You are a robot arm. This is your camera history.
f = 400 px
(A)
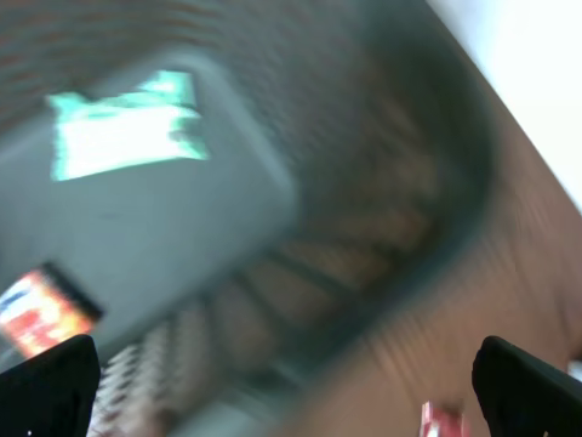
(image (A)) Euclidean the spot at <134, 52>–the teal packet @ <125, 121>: 65 mm
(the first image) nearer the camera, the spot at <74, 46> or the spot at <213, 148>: the spot at <74, 46>
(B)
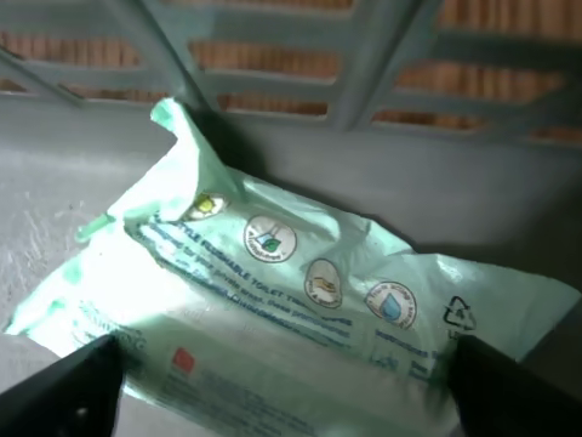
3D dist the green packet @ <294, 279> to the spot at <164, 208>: 35 mm
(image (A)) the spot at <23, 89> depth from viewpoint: 321 mm
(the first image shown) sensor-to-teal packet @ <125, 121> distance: 378 mm
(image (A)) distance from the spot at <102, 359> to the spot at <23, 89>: 248 mm
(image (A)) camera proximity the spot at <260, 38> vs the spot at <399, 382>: the spot at <260, 38>
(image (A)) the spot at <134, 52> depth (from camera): 368 mm
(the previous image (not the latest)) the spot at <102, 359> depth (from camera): 365 mm
